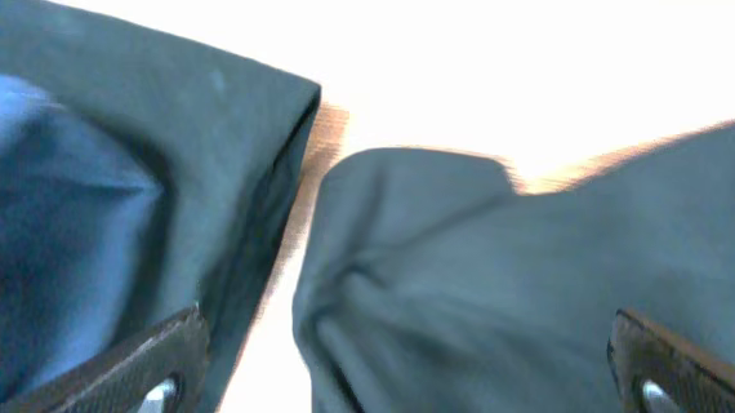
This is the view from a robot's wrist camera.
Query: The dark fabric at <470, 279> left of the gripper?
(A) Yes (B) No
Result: (B) No
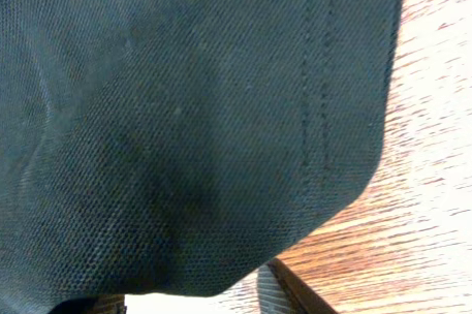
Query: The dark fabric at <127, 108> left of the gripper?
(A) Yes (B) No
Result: (A) Yes
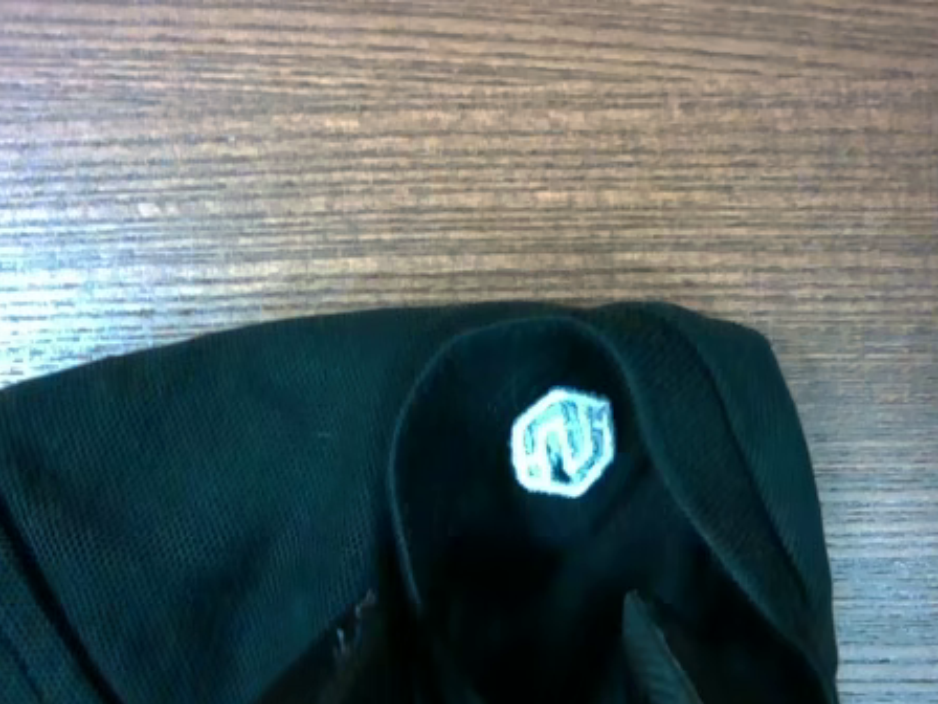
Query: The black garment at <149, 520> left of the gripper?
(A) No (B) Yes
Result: (B) Yes
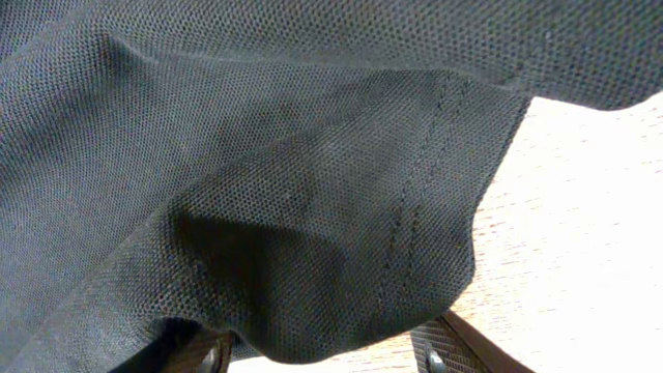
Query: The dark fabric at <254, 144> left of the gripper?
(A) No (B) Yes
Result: (B) Yes
